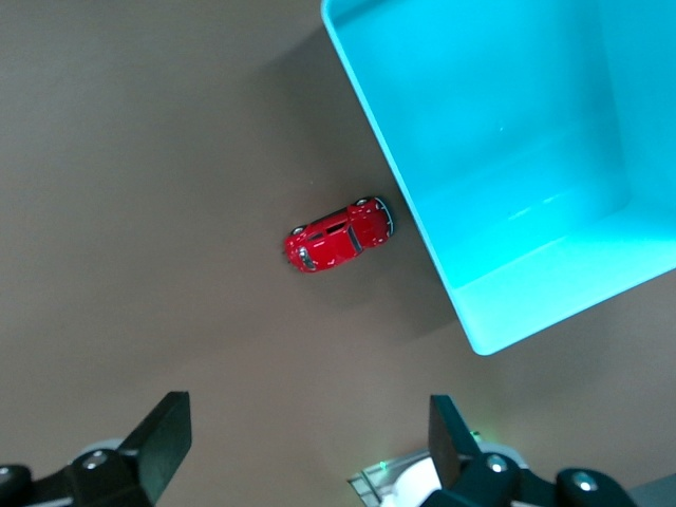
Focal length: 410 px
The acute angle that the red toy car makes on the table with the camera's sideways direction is 24 deg.
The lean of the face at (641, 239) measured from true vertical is 3 deg.
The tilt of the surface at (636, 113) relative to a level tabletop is 81 deg.
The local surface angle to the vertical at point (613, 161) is 88 deg.
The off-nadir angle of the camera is 24 deg.
